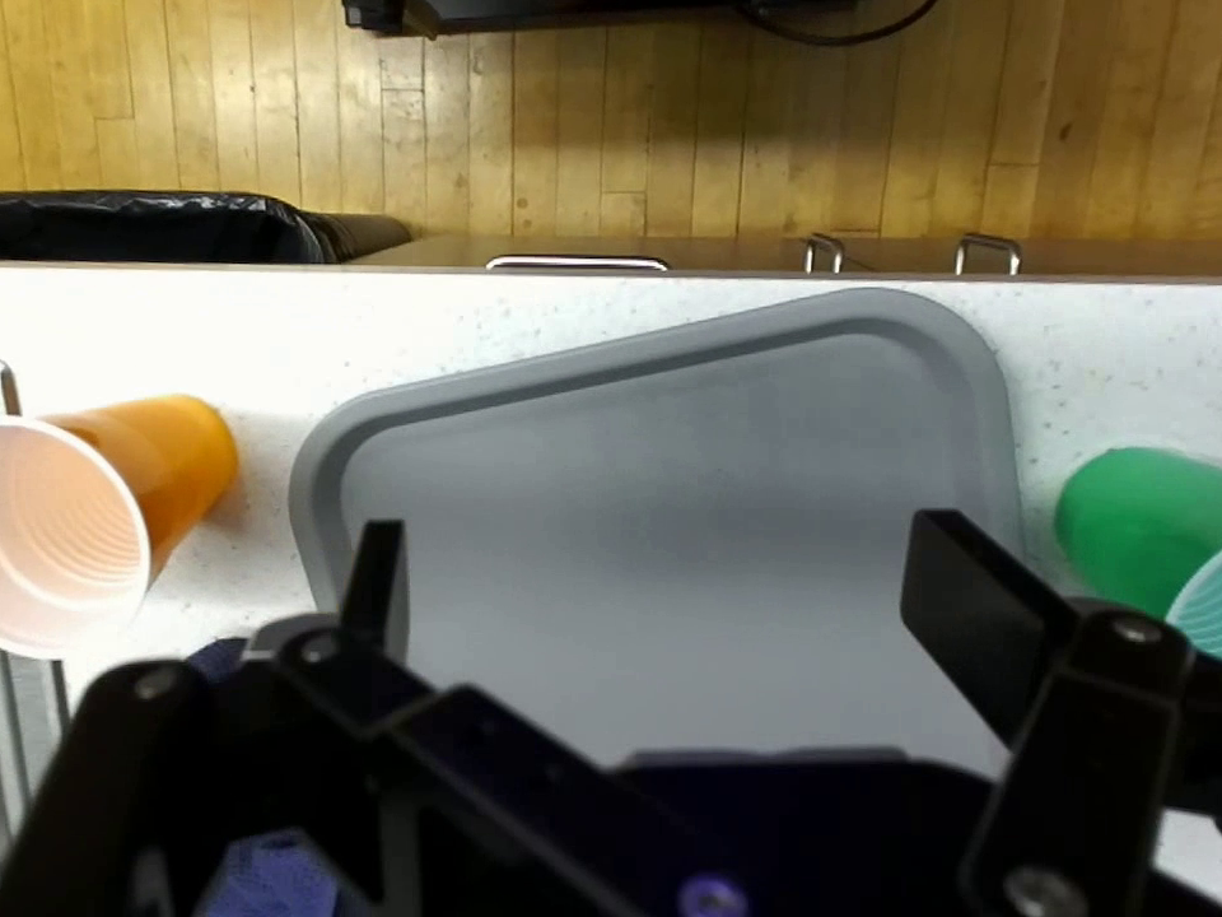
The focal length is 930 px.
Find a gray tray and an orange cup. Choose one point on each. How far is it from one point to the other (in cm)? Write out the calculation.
Gray tray: pixel (657, 488), depth ≈ 41.0 cm
Orange cup: pixel (57, 501), depth ≈ 40.2 cm
Offset across the image ≈ 26.1 cm
Depth offset = 41.0 - 40.2 = 0.8 cm
Straight-line distance = √(offset across the image² + depth offset²) = √(26.1² + 0.8²) = 26.1 cm
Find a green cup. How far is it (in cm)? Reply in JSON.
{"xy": [1171, 524], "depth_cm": 31.2}
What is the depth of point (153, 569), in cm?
33.9
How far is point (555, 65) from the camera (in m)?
1.172
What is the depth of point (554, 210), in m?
1.223
